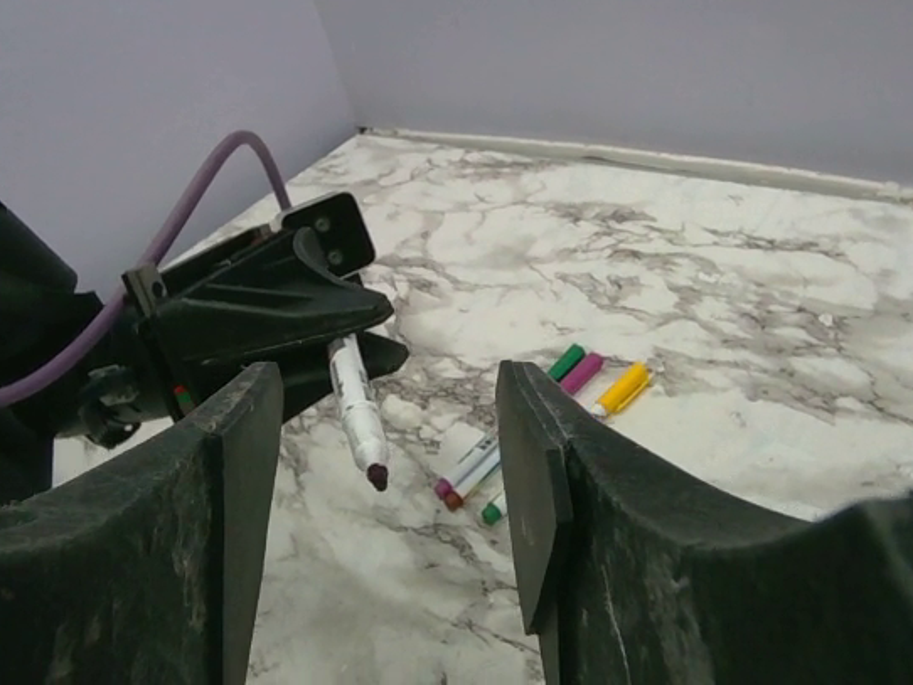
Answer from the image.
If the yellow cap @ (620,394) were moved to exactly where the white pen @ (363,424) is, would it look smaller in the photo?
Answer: no
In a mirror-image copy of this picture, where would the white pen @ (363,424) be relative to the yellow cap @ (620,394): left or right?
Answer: right
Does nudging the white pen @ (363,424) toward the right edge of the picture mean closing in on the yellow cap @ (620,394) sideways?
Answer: yes
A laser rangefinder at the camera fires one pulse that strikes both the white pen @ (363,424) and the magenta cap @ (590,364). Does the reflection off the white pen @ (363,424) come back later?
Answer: no
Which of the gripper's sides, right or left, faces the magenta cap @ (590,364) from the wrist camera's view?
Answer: right
